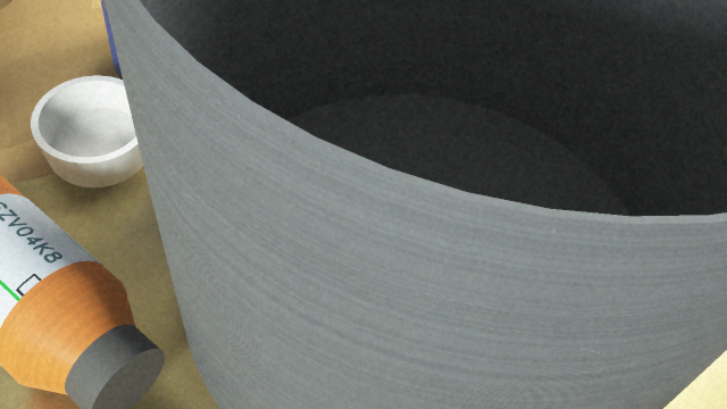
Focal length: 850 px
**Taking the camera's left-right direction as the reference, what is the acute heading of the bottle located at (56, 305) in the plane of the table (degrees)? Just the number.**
40

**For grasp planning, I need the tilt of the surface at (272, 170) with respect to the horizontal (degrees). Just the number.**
89

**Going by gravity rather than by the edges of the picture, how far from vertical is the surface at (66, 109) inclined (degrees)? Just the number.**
9

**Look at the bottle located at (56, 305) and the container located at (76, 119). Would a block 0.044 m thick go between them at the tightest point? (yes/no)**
no

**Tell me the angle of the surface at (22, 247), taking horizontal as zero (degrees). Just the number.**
10

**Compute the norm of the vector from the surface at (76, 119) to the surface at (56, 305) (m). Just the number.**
0.121

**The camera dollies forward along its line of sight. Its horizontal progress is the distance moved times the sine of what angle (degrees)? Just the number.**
37

